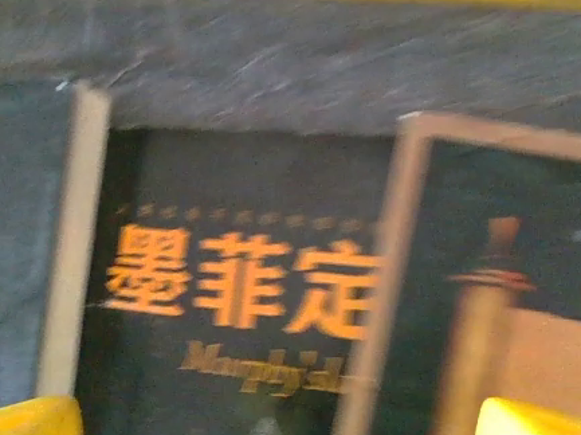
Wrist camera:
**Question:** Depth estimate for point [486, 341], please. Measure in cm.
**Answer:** about 12.4 cm

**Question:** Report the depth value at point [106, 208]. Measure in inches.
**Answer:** about 6.8 in

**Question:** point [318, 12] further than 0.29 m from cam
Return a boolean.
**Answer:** false

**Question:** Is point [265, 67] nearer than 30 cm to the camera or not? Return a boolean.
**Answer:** true

